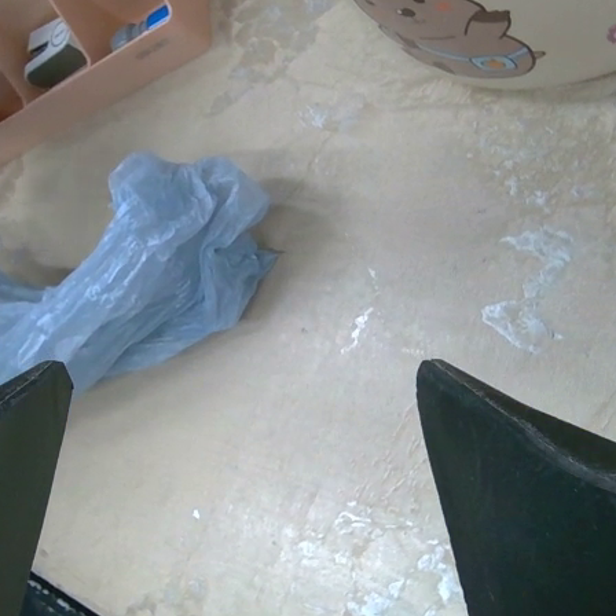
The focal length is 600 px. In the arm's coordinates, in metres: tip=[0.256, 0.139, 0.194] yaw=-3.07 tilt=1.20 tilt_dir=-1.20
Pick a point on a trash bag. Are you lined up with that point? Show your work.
Trash bag: at (94, 293)
Spot straight below the gripper: (471, 400)
Gap right in the picture ≈ -0.169 m
Gap up in the picture ≈ 0.059 m
Picture right, in the arm's axes = (cos(yaw), sin(yaw)) = (cos(-3.07), sin(-3.07)) = (-0.997, -0.072)
Picture up, in the arm's axes = (-sin(yaw), cos(yaw)) = (0.072, -0.997)
Move = gap right * picture right + gap up * picture up = -0.169 * (-0.997, -0.072) + 0.059 * (0.072, -0.997) = (0.173, -0.047) m
Target = tip + move = (0.256, 0.139) + (0.173, -0.047) = (0.429, 0.092) m
Length of the move = sqrt(0.173^2 + (-0.047)^2) = 0.179 m
Lined up (within 0.02 m)? 0.179 >= 0.02, so no
